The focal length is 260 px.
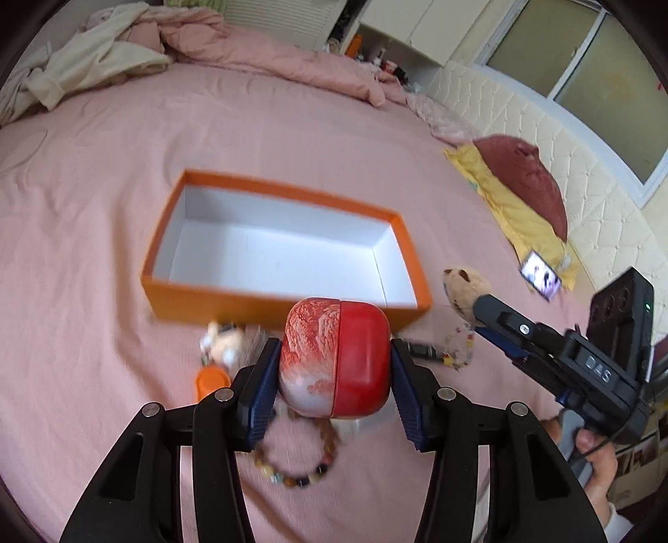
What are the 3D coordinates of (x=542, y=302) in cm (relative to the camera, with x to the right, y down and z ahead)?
(55.0, 5.9, 50.0)

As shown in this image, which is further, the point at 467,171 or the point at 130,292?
the point at 467,171

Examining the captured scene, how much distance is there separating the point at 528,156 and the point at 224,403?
31.46 inches

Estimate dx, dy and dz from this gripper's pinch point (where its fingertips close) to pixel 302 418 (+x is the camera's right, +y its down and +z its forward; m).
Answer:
(-0.023, 0.076, 0.053)

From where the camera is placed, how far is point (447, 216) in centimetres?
48.5

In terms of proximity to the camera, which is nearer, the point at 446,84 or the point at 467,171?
the point at 467,171

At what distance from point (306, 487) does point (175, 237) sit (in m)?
0.250

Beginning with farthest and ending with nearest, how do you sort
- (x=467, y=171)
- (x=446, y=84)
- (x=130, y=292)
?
1. (x=446, y=84)
2. (x=467, y=171)
3. (x=130, y=292)

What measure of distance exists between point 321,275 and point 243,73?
847 mm

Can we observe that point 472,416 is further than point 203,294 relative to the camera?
No

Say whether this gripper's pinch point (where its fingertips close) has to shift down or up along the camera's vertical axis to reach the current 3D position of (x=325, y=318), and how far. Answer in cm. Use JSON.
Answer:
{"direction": "up", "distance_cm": 1.9}

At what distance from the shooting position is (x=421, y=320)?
0.965ft

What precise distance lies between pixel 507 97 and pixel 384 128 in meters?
0.828

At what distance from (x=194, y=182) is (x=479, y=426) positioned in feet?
0.891

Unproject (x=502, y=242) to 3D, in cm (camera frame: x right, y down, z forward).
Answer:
(44.2, -9.6, 55.5)

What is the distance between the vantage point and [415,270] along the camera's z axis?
25.0 cm

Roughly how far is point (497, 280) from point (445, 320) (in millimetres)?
218

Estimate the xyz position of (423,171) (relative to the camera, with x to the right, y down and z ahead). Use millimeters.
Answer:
(235, -279, 589)

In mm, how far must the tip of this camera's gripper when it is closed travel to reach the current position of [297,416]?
95

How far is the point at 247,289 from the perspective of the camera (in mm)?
231

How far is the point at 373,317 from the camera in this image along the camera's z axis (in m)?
0.105

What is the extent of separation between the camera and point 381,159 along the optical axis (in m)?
0.524

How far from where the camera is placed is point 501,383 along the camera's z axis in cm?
28.5

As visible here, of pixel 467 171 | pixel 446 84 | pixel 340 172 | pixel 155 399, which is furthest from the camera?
pixel 446 84

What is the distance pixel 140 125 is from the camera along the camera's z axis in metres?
0.301

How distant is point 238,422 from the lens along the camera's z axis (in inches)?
2.57

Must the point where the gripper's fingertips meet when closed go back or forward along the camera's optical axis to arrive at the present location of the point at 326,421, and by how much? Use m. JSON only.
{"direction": "forward", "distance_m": 0.057}
